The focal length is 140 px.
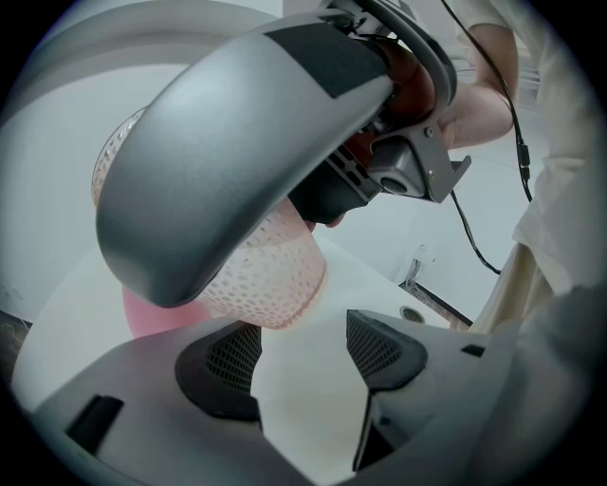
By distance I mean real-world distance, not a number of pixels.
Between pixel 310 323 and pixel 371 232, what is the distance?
3.093 feet

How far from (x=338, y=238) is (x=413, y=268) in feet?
5.857

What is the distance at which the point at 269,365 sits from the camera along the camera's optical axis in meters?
0.137

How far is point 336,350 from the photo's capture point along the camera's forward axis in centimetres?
17.4

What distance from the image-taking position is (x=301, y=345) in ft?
0.570

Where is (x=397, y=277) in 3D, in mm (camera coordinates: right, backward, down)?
(1273, -1744, 483)

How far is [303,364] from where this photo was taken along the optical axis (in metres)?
0.147

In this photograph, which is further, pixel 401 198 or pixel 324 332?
pixel 401 198

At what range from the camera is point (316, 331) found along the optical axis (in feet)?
0.653

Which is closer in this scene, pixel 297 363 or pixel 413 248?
pixel 297 363

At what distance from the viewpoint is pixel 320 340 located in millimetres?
186

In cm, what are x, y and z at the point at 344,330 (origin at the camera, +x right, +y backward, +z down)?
(6.5, -20.9, 14.5)

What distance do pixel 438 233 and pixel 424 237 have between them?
0.738 feet

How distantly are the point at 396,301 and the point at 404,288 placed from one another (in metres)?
2.042

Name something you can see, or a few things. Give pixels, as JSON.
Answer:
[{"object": "pink container", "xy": [147, 316]}, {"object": "cup", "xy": [269, 273]}]

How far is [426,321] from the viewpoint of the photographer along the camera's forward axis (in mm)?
246

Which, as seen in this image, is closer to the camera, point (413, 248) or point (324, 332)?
point (324, 332)

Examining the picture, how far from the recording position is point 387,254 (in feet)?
4.276
